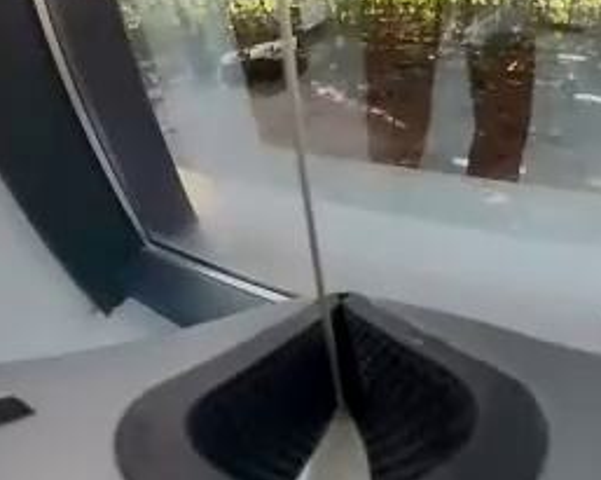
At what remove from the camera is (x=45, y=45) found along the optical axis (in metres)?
0.344

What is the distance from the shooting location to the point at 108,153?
1.536 feet

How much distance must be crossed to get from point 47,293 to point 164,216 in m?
0.221

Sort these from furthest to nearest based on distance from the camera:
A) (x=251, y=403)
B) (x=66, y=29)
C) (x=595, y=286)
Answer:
(x=595, y=286), (x=66, y=29), (x=251, y=403)

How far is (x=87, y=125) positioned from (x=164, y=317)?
0.955 feet

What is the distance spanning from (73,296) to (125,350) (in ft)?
1.886

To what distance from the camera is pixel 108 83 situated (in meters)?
0.419

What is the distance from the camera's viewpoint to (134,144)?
0.490 metres

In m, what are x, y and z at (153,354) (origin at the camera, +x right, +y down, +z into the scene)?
(-0.033, 0.027, 0.081)

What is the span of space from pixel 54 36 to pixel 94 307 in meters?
0.415

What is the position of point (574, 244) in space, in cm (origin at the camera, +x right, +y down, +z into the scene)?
(45.3, 3.7, 50.9)

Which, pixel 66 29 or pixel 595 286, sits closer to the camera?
pixel 66 29

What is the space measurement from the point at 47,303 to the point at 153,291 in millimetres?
174

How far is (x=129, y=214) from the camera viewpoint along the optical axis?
0.537 metres

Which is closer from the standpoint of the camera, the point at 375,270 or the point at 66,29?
the point at 66,29

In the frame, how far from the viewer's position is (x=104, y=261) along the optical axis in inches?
21.25

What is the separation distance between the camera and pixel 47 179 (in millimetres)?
424

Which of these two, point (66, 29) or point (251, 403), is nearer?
point (251, 403)

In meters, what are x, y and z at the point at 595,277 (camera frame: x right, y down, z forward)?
(0.453, 0.091, 0.466)

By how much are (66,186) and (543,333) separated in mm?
685

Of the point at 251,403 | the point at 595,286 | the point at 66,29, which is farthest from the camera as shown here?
the point at 595,286

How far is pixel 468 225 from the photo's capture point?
60.5cm

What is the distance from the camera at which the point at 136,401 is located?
6.4cm
